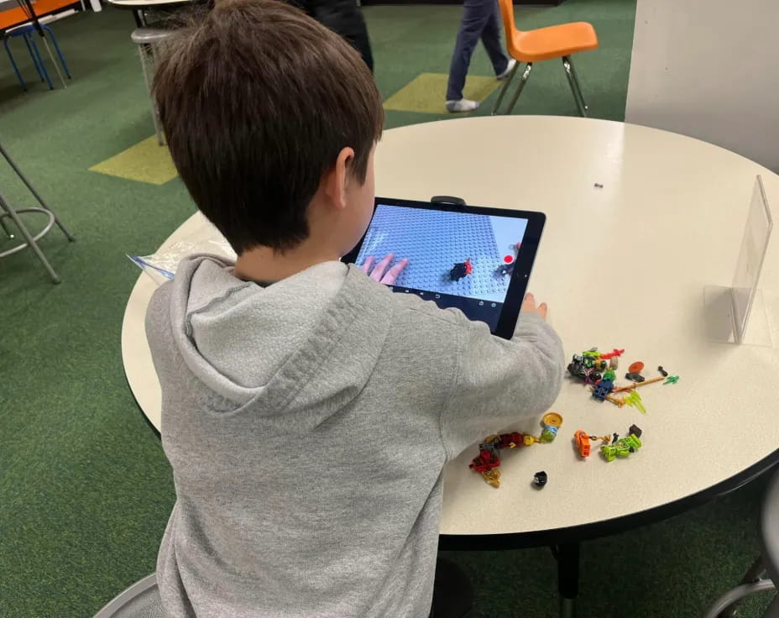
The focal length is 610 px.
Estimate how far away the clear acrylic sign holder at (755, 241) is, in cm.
86.2
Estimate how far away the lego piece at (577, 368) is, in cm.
82.8
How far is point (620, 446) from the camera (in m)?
0.723
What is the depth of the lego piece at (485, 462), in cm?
73.6
